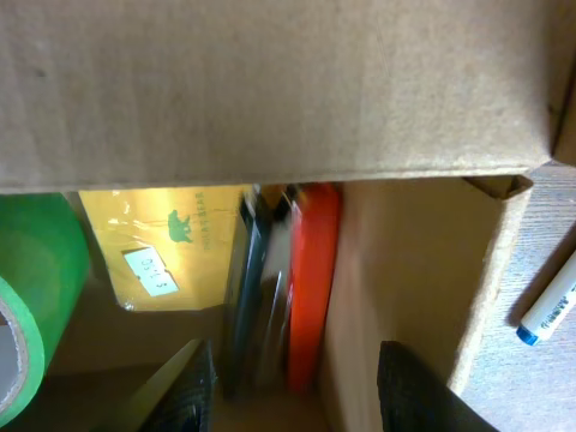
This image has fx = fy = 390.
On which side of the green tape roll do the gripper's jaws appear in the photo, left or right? Right
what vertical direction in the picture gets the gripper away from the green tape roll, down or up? Down
